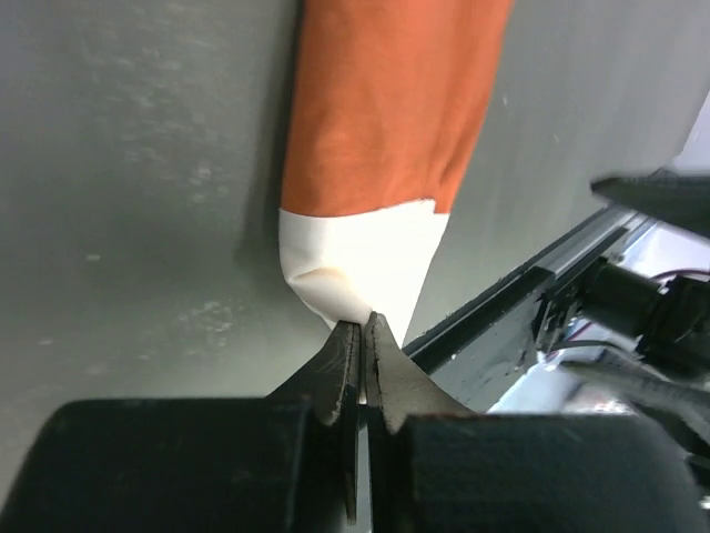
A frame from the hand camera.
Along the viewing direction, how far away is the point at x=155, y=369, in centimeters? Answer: 12.9 centimeters
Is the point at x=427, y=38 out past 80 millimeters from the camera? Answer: yes
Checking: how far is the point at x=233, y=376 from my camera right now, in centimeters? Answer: 15.4 centimeters
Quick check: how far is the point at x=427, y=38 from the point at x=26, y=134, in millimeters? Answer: 102 millimeters
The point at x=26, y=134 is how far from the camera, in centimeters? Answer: 8.4 centimeters
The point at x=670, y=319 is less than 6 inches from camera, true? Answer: no
